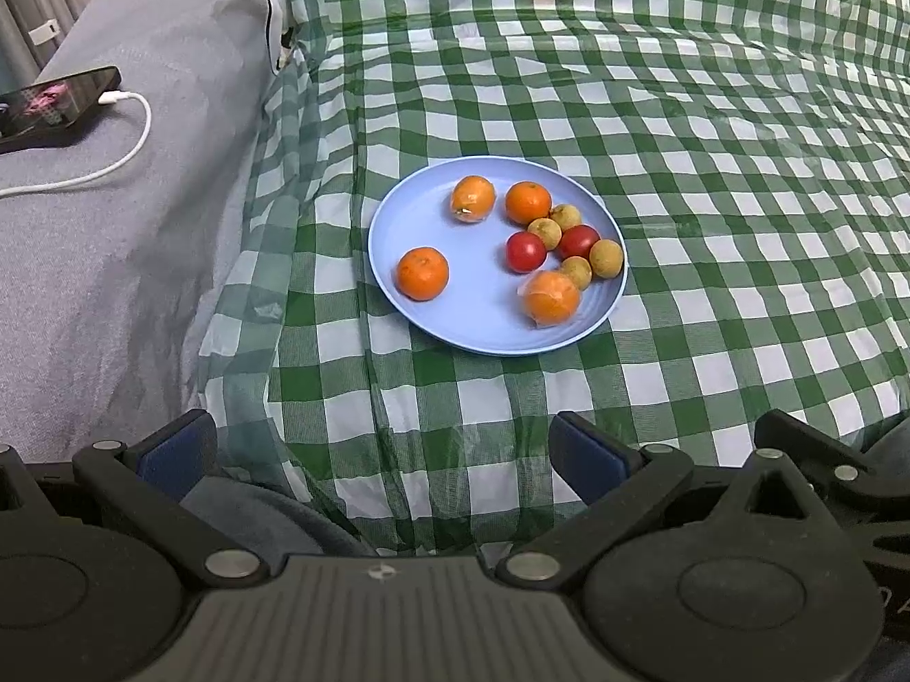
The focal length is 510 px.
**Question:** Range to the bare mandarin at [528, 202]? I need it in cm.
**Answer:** Close to 39.0 centimetres.

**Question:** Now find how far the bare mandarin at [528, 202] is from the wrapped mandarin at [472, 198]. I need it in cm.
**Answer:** ~4.5 centimetres

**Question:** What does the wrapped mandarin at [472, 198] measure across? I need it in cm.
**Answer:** Something like 3.4 centimetres.

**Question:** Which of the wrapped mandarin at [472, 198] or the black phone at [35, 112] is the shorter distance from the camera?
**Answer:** It's the black phone.

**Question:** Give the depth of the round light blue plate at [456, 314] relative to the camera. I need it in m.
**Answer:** About 0.357 metres from the camera.

